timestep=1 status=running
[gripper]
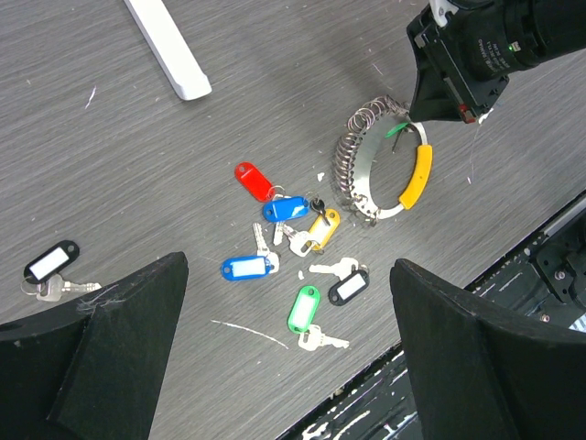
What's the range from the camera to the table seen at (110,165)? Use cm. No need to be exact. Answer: Approximately 34 cm
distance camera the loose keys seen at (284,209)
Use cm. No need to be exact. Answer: Approximately 36 cm
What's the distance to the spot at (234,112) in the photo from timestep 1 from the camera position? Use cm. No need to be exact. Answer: Approximately 37 cm
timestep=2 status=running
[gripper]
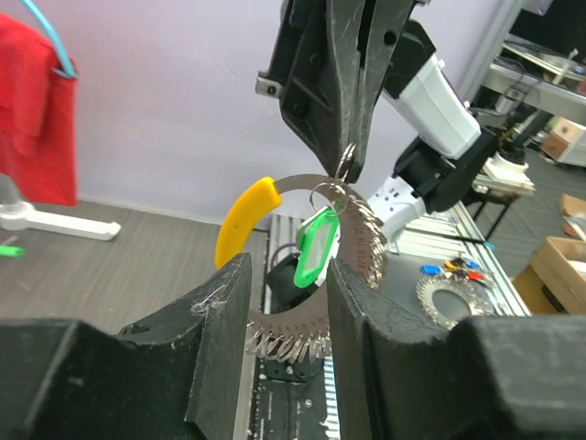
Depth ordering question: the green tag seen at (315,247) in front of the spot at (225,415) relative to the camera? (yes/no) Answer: No
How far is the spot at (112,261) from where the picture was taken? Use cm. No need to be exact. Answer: Approximately 65 cm
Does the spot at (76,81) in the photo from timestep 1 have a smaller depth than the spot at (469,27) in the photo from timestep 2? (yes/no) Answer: Yes
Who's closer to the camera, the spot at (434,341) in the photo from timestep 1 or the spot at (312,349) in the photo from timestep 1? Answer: The spot at (434,341) in the photo from timestep 1
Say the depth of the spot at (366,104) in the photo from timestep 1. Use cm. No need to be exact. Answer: Approximately 41 cm
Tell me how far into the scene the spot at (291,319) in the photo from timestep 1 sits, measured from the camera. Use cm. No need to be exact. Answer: Approximately 35 cm
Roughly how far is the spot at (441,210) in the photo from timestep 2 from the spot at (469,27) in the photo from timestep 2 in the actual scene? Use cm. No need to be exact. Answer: Approximately 34 cm
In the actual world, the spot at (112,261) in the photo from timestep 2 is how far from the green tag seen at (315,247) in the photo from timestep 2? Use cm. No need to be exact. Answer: Approximately 59 cm
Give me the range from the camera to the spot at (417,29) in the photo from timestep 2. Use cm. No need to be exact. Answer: Approximately 30 cm
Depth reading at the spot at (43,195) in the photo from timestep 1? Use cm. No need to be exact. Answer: Approximately 32 cm
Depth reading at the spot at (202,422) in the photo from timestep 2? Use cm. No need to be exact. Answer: Approximately 8 cm
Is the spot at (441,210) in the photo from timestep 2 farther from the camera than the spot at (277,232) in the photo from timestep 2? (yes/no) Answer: No
